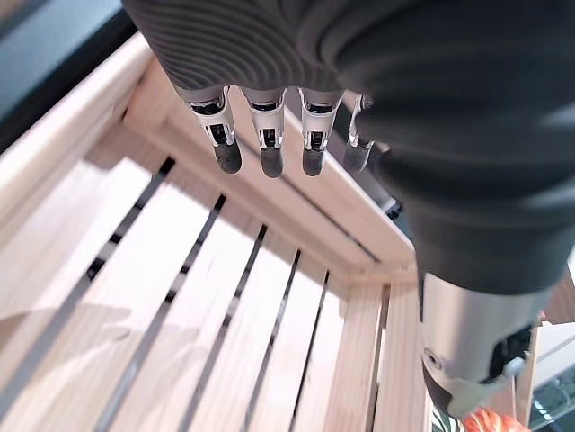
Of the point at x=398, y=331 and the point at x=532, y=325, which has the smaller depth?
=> point at x=532, y=325
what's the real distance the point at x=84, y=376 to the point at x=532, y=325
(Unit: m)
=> 0.329
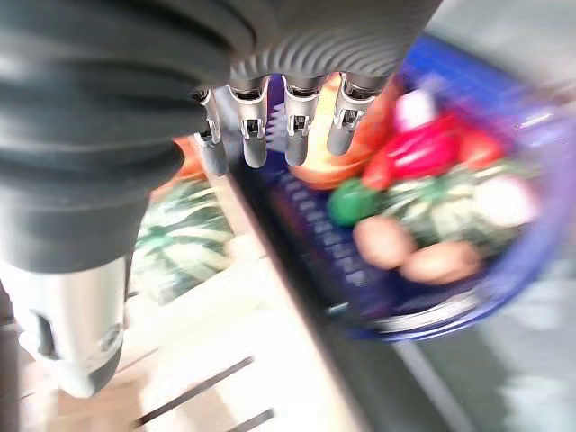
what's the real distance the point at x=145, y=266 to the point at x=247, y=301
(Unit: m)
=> 0.164
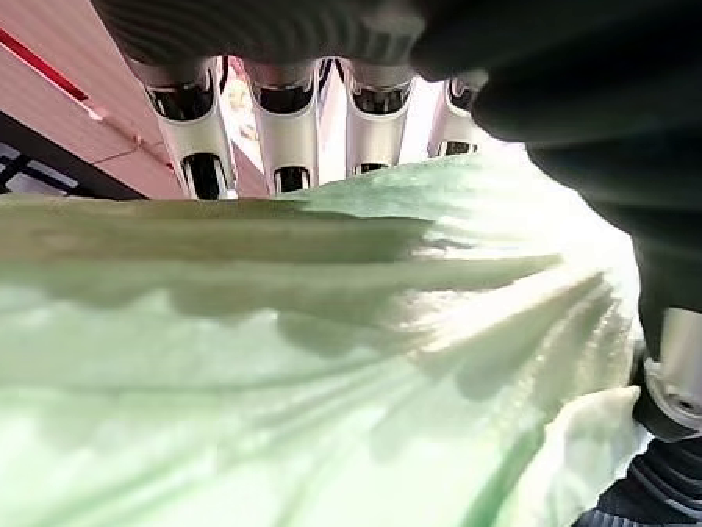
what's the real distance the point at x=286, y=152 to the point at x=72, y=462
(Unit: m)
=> 0.088
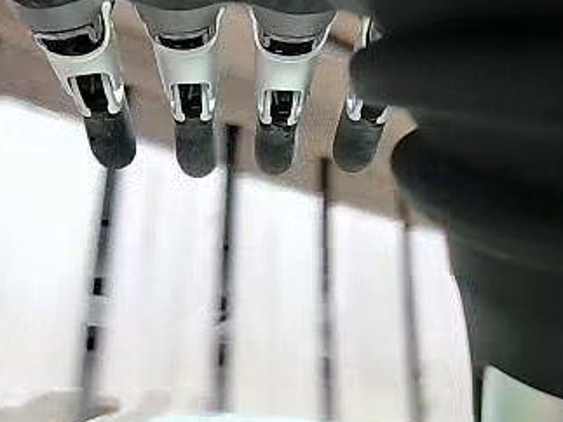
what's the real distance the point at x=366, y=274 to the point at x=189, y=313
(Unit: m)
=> 0.147
